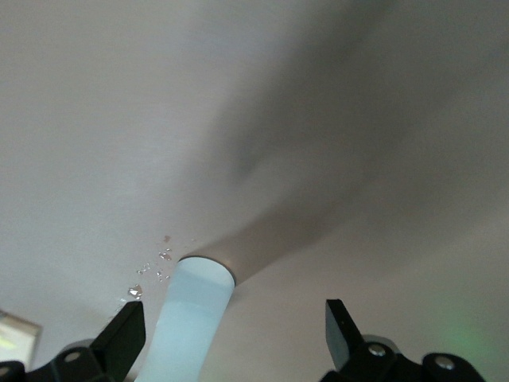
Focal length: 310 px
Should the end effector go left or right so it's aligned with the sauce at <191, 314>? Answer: Easy: left.
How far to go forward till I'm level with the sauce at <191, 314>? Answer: Estimated 107 millimeters.
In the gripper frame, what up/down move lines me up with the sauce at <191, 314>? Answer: The gripper should go 64 millimeters down.
